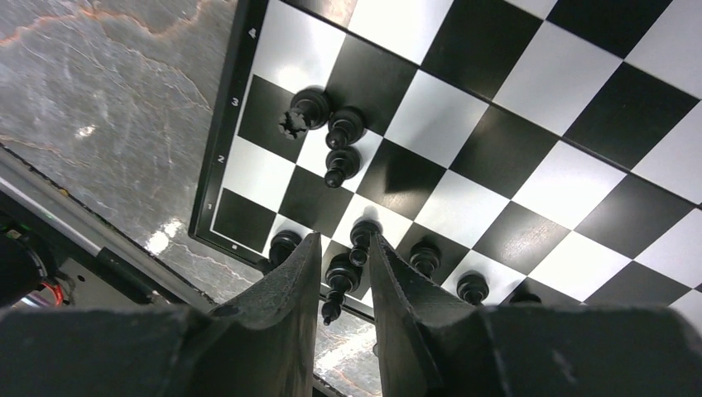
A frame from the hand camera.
Suppose you stand behind the camera facing the same way. Which shoulder, left or right, is the chessboard @ 525,98 closer to? right
To get the chessboard @ 525,98 out of the picture by the shortest sideways route, do I slide it right or left? right
